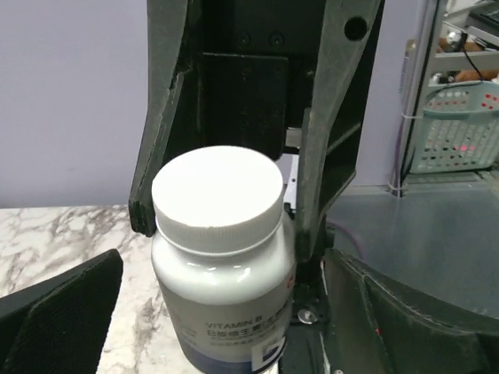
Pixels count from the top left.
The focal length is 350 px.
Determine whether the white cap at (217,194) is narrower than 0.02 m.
No.
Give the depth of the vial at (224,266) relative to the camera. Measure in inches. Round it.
Roughly 4 in.
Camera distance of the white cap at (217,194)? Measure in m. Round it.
The camera is 0.10 m from the white cap at (217,194).
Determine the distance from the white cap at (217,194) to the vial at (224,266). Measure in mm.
About 21 mm apart.
